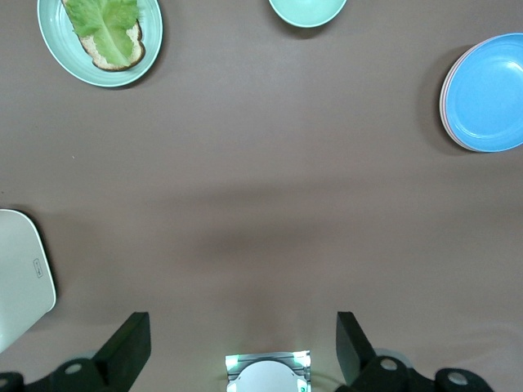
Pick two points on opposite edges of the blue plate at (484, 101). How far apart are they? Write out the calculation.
Real size ≈ 18.7 cm
Opposite edges: (482, 43), (482, 151)
Size in the image = 151 - 43 = 108 px
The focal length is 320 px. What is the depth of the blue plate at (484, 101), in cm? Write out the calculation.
Depth = focal length × real size / size in the image = 320 × 18.7 / 108 = 55.4 cm
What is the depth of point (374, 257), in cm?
66.4
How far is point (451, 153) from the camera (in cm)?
60.9
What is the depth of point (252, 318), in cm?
69.6
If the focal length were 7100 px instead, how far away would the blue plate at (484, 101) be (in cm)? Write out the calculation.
Depth = focal length × real size / size in the image = 7100 × 18.7 / 108 = 1229.4 cm
